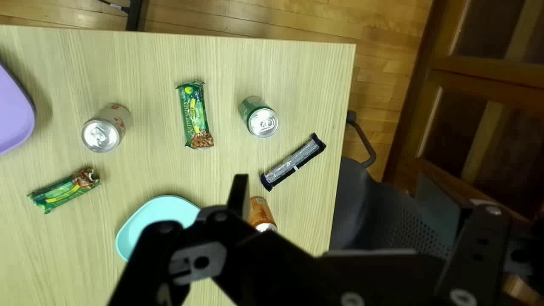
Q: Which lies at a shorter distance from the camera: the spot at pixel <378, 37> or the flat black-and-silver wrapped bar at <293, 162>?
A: I'd say the flat black-and-silver wrapped bar at <293, 162>.
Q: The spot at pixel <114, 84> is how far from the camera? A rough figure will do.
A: Looks like 554 mm.
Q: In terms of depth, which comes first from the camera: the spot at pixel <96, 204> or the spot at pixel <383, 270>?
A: The nearer one is the spot at pixel <383, 270>.
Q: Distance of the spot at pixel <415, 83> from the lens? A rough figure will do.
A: 1322 mm or so.
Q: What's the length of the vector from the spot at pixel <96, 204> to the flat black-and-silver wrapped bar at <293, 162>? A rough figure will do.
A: About 412 mm, straight-line.
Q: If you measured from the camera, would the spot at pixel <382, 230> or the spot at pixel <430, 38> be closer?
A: The spot at pixel <382, 230> is closer.
